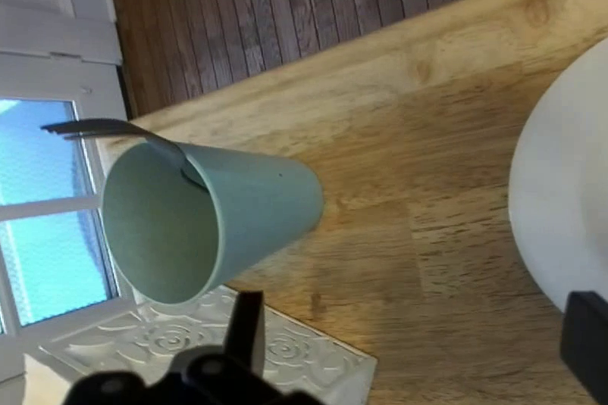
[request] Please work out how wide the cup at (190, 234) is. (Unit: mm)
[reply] I'd say 74 millimeters.
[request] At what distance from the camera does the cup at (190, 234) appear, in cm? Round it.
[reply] Somewhere near 34 centimeters.
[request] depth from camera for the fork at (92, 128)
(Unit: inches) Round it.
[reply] The depth is 10 inches.
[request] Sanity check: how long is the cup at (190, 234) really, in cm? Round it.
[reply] 14 centimeters or so.
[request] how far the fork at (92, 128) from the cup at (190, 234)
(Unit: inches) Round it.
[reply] Estimated: 4 inches.
